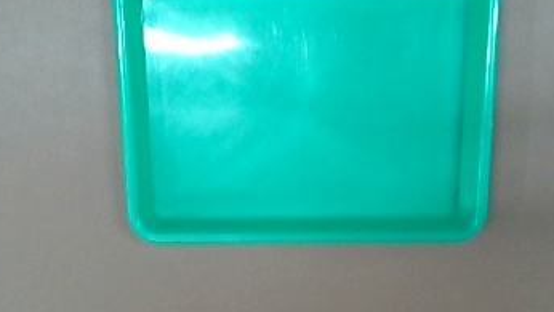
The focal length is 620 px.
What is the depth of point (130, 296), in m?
0.63
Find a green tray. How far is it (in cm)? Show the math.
Location: (306, 100)
Edges: (122, 100), (493, 100)
Apparent size = 493 - 122 = 371 px
Actual size ~ 33.6 cm
Distance = focal length * actual size / apparent size = 620 * 33.6 / 371 = 56.2 cm
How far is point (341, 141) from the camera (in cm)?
59.0
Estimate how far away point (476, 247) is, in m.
0.61
